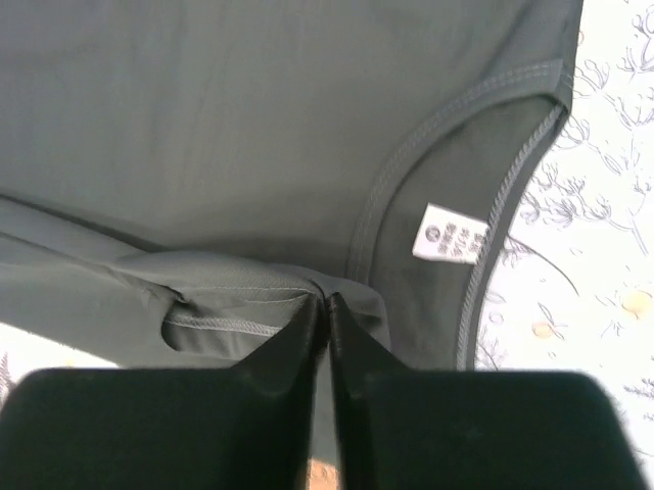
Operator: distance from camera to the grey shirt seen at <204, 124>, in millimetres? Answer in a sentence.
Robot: I'd estimate 220 millimeters.
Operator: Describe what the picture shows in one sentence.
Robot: A dark gripper is at a partly folded dark grey shirt with a small white label, lying on a white surface with a plant-like pattern.
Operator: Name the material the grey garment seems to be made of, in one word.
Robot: Fabric
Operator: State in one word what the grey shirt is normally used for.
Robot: Wearing
